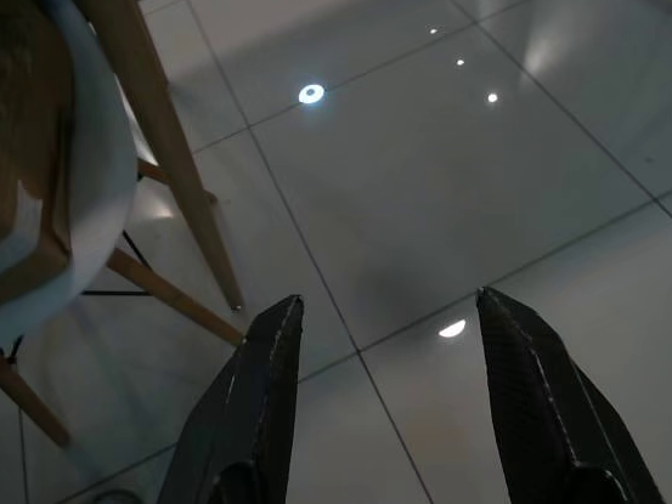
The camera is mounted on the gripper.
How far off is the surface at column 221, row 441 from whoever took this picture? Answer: 0.068 m
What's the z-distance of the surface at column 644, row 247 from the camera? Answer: 0.792 m
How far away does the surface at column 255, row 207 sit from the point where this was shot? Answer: 0.967 m
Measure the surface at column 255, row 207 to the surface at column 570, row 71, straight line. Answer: 0.680 m
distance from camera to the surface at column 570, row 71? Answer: 0.963 m
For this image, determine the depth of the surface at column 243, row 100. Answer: 1.136 m
